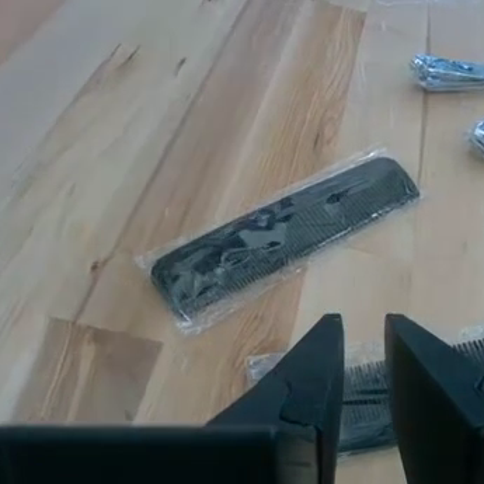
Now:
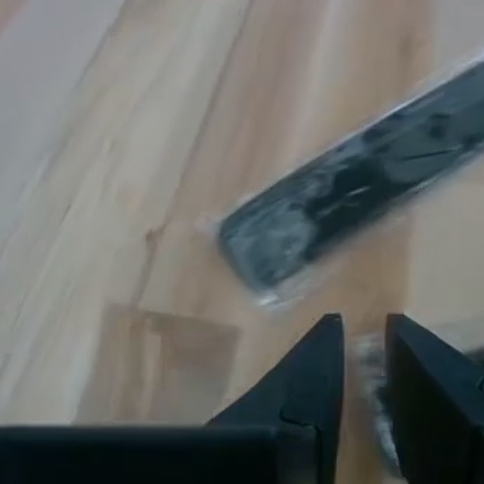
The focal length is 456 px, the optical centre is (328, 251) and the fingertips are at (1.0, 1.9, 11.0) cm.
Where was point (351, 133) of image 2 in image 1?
[269, 201]
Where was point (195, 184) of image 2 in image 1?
[138, 228]
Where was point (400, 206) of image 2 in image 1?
[298, 261]
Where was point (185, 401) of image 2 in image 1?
[110, 400]
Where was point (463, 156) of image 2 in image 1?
[351, 227]
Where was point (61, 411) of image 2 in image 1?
[0, 406]
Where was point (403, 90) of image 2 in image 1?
[312, 173]
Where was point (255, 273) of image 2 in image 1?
[178, 302]
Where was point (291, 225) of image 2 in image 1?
[212, 267]
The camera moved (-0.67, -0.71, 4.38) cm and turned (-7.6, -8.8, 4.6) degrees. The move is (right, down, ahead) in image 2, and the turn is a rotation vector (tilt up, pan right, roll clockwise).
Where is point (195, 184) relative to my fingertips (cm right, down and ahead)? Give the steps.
Match in image 1: (138, 228)
Lens distortion: small
With the camera's turn undone = (138, 228) rotated by (7.6, 8.8, -4.6) degrees = (210, 181)
Disparity in x = 210 - 195 = 15 px
Pixels from centre = 210 - 328 = -118 px
Depth = (focal length · move right - pixels from centre · move ahead) / disparity = (456 · (-0.67) - (-118) · 4.38) / 15 = (-305.52 - (-516.84)) / 15 = 211.32 / 15 = 14.1 cm
Right of the camera = (x - centre x) · depth / focal length = (195 - 328) · 14.1 / 456 = -4.1 cm
Down from the camera = (y - centre y) · depth / focal length = (184 - 251) · 14.1 / 456 = -2.1 cm
Offset = (right, down, depth) - fingertips = (-4.1, -2.1, 14.1) - (1.0, 1.9, 11.0) = (-5.1, -4.0, 3.1) cm
Between the fingers? no
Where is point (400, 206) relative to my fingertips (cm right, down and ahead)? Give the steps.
Match in image 1: (298, 261)
Lens distortion: small
With the camera's turn undone = (298, 261) rotated by (7.6, 8.8, -4.6) degrees = (367, 200)
Disparity in x = 367 - 400 = -33 px
Pixels from centre = 367 - 328 = 39 px
Depth = (focal length · move right - pixels from centre · move ahead) / disparity = (456 · (-0.67) - 39 · 4.38) / (-33) = (-305.52 - 170.82) / (-33) = -476.34 / (-33) = 14.4 cm
Right of the camera = (x - centre x) · depth / focal length = (400 - 328) · 14.4 / 456 = 2.3 cm
Down from the camera = (y - centre y) · depth / focal length = (206 - 251) · 14.4 / 456 = -1.4 cm
Offset = (right, down, depth) - fingertips = (2.3, -1.4, 14.4) - (1.0, 1.9, 11.0) = (1.3, -3.3, 3.4) cm
Between the fingers? no
